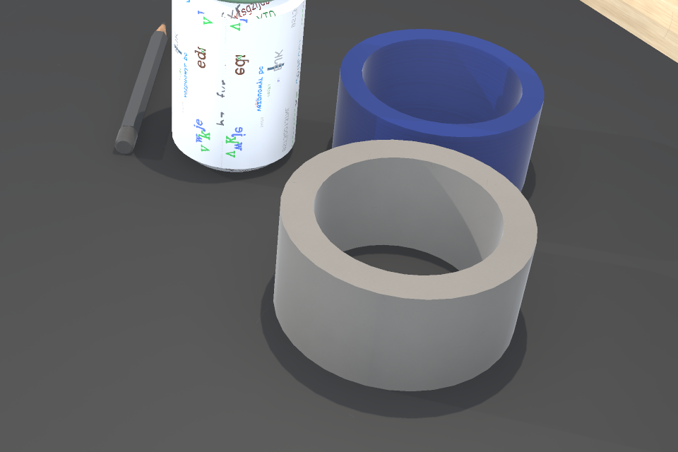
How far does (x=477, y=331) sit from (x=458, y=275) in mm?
24

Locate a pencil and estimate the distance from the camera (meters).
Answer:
(141, 92), 0.577 meters

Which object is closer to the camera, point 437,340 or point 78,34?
point 437,340

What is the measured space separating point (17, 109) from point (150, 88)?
0.067 m

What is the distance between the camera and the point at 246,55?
49.9cm

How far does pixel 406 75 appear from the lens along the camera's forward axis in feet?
1.890

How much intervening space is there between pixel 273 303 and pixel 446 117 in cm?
16.9

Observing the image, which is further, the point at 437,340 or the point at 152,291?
the point at 152,291

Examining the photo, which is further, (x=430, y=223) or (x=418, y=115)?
(x=418, y=115)

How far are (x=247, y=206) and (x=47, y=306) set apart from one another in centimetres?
10.7

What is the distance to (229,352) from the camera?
450 mm

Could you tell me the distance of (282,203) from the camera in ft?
1.477

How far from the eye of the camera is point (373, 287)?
1.363 ft

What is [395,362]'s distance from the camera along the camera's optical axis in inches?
17.03

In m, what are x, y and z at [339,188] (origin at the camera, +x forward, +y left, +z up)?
(0.479, 0.000, 0.016)

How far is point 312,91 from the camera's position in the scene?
608 millimetres

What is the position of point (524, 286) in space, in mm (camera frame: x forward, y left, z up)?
(450, -73, -24)

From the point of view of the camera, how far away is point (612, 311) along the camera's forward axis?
0.490 m
